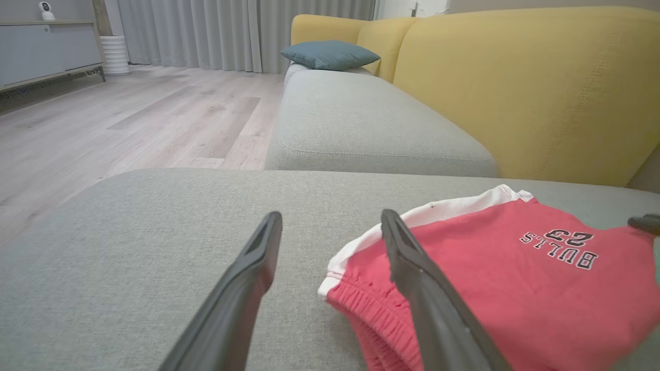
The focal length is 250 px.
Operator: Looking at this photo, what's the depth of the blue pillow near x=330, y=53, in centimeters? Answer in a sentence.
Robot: The distance between the lens and the blue pillow near x=330, y=53 is 147.4 cm.
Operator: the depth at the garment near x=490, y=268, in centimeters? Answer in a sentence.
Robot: Along the camera's viewing axis, the garment near x=490, y=268 is 20.0 cm out.
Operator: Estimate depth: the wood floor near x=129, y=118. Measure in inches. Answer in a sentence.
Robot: The distance between the lens and the wood floor near x=129, y=118 is 59.2 in.
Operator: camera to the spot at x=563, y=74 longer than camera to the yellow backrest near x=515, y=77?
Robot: Nope.
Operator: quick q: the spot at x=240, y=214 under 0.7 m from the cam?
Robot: Yep.
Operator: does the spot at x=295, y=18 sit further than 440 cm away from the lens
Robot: Nope.
